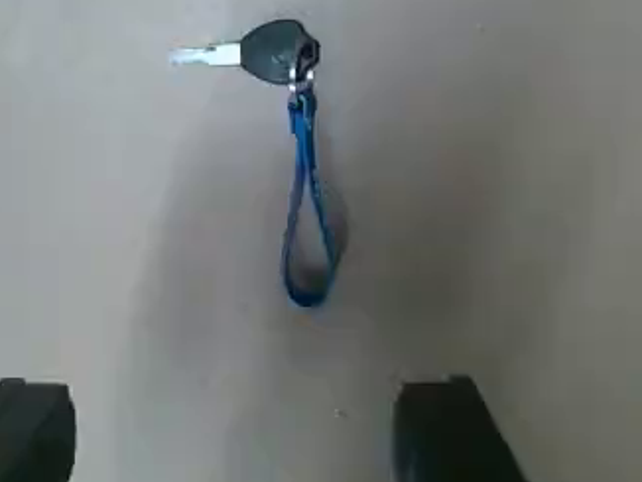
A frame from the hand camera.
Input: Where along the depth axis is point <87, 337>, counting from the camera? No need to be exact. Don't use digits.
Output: three hundred fifty-seven millimetres
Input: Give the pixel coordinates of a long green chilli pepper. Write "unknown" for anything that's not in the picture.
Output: unknown
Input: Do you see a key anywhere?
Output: yes
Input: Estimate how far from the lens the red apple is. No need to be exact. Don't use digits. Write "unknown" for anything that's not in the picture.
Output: unknown
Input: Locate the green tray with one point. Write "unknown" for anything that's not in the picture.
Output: unknown
